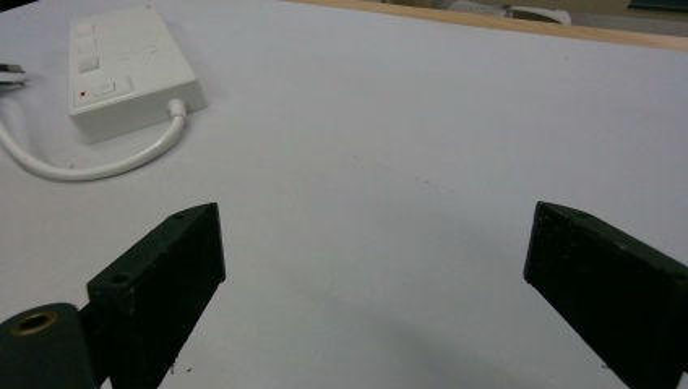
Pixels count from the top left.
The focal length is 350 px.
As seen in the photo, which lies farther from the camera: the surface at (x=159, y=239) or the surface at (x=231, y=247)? surface at (x=231, y=247)
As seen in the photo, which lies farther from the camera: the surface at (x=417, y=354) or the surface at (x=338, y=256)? surface at (x=338, y=256)
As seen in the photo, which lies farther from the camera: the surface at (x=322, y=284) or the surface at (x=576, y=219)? surface at (x=322, y=284)
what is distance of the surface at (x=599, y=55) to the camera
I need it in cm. 29.3
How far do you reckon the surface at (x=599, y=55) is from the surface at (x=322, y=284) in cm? 30.6
